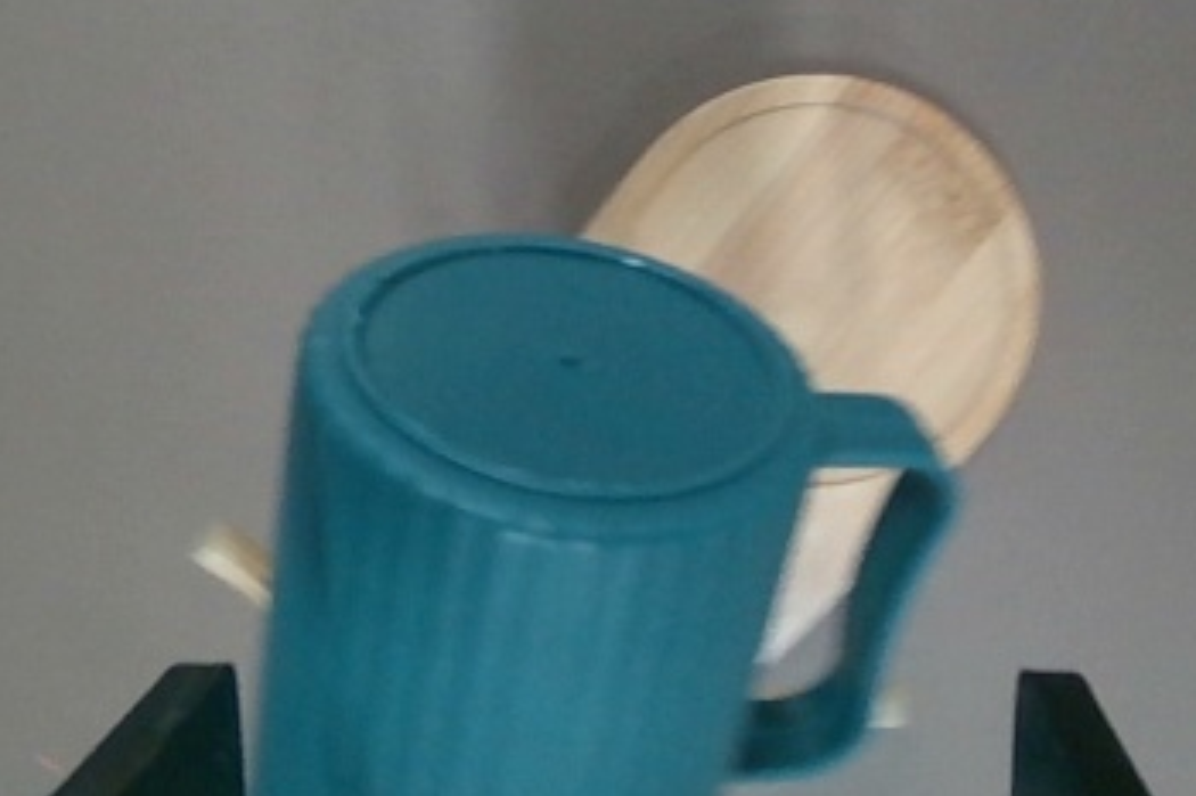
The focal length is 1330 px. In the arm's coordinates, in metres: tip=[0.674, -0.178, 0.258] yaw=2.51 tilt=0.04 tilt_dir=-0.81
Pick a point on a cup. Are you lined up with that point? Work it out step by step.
Cup: at (534, 613)
Going straight down, the gripper lands at: (633, 711)
Error right in the picture ≈ -0.011 m
Error up in the picture ≈ 0.017 m
Picture right, in the arm's axes = (cos(yaw), sin(yaw)) = (cos(2.51), sin(2.51)) = (-0.807, 0.590)
Picture up, in the arm's axes = (-sin(yaw), cos(yaw)) = (-0.590, -0.807)
Move = error right * picture right + error up * picture up = -0.011 * (-0.807, 0.590) + 0.017 * (-0.590, -0.807) = (-0.001, -0.020) m
New position = tip + move = (0.674, -0.178) + (-0.001, -0.020) = (0.673, -0.198) m
Length of the move = sqrt((-0.001)^2 + (-0.020)^2) = 0.02002 m
Lined up (within 0.02 m)? 0.02002 >= 0.02, so no
